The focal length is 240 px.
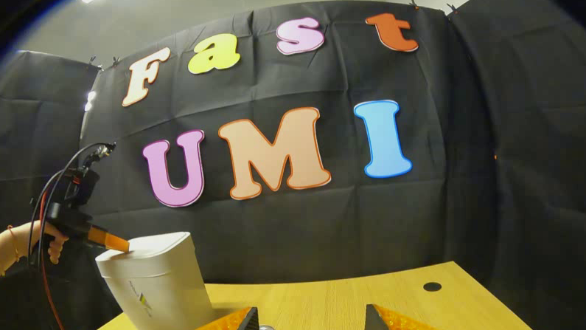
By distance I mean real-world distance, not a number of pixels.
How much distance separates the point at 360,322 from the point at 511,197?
0.713m

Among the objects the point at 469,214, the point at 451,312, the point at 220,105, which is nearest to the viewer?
the point at 451,312

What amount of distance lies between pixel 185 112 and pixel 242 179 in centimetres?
40.1

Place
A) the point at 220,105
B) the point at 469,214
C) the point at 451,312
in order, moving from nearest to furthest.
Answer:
1. the point at 451,312
2. the point at 469,214
3. the point at 220,105

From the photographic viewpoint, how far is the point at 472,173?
693 mm

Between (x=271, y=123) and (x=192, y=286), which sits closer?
(x=192, y=286)

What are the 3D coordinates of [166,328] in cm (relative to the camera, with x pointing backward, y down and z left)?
(-33.8, 35.2, 27.4)

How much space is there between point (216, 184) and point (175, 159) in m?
0.217

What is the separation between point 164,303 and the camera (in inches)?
13.55

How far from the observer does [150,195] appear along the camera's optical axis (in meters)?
0.875

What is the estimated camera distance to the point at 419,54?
2.517 ft

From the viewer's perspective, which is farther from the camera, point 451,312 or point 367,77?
point 367,77

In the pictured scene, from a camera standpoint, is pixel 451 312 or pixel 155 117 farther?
pixel 155 117

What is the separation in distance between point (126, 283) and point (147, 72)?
3.524 ft

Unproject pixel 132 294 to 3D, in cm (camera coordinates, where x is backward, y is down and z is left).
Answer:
(-33.4, 25.7, 32.9)

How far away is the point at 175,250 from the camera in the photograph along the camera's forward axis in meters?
0.408

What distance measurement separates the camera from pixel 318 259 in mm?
750

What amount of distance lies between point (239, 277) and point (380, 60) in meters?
1.046

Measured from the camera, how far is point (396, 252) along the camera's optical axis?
2.331ft

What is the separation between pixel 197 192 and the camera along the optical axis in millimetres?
839

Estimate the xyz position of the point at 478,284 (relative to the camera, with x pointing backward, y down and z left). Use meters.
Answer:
(-0.455, 0.337, -0.530)

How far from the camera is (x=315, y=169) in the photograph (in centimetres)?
78.2

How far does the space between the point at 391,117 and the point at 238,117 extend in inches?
20.38
